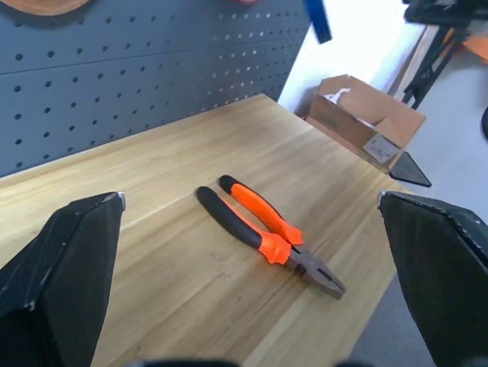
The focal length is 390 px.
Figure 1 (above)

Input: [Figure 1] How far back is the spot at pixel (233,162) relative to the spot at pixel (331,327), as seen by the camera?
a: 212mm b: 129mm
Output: b
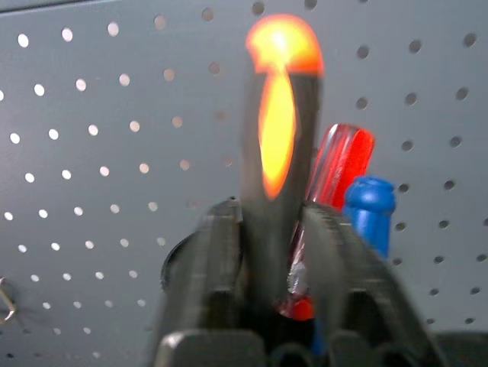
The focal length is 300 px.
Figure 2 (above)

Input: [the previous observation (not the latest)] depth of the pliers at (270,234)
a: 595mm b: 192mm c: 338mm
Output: c
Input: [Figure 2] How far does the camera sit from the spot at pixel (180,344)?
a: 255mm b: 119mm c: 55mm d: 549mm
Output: c
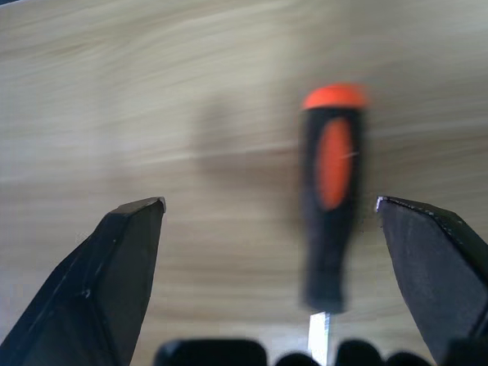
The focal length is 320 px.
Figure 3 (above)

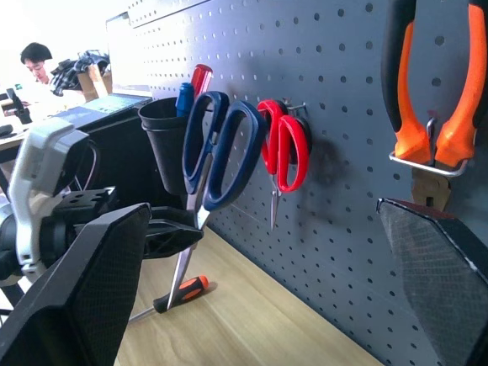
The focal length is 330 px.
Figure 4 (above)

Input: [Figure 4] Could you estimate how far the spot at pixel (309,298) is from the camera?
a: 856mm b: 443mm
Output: b
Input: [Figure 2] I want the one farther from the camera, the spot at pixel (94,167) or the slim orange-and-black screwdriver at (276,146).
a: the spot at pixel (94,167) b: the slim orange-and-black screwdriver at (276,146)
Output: a
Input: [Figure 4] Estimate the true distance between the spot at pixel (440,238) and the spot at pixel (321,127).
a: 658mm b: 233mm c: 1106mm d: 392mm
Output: b
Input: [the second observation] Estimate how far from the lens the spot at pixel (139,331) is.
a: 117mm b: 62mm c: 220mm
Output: c
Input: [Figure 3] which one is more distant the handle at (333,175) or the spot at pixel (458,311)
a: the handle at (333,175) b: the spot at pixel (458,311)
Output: a
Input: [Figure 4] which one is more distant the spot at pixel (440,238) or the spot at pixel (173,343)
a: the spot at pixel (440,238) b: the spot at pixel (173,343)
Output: b
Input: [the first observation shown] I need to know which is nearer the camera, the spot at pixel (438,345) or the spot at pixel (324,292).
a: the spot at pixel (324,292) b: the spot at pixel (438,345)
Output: b
